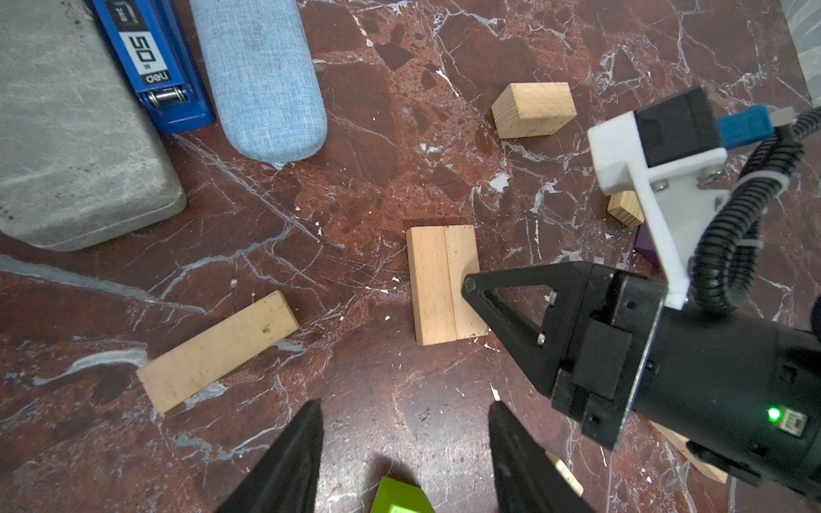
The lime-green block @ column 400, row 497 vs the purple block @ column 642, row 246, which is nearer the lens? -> the lime-green block
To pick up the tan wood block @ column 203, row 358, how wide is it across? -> approximately 2.5 cm
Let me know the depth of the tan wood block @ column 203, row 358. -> approximately 15.6 cm
